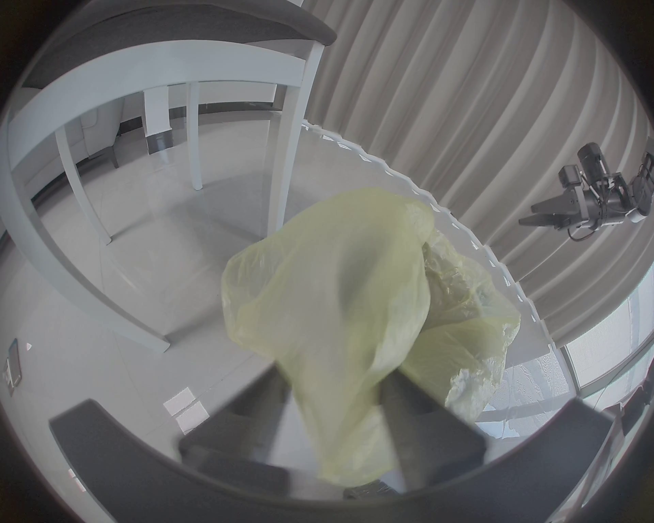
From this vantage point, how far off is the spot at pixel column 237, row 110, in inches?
48.7 in

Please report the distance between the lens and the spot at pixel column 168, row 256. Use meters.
0.340 m

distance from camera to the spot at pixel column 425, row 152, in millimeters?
962 mm

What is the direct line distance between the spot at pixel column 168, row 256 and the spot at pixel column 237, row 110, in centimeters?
175.8 cm

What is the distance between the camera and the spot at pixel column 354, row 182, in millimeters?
842 mm

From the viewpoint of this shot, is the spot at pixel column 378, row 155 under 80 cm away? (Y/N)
N

